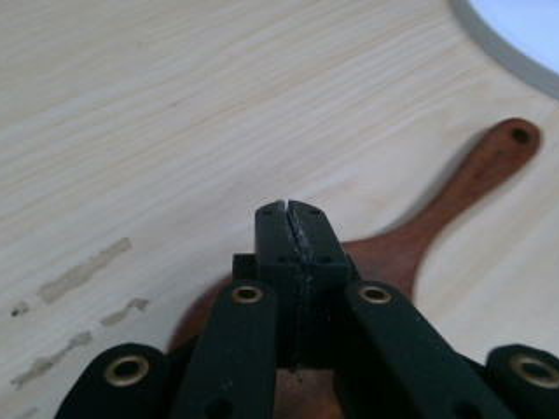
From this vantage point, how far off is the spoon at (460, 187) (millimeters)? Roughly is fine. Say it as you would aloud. one hundred seventy-two millimetres
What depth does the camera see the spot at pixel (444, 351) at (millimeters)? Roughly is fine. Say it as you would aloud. fifty-nine millimetres
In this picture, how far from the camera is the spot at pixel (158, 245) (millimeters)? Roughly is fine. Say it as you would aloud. one hundred fifty-six millimetres
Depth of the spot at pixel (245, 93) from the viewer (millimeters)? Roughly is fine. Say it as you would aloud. two hundred six millimetres
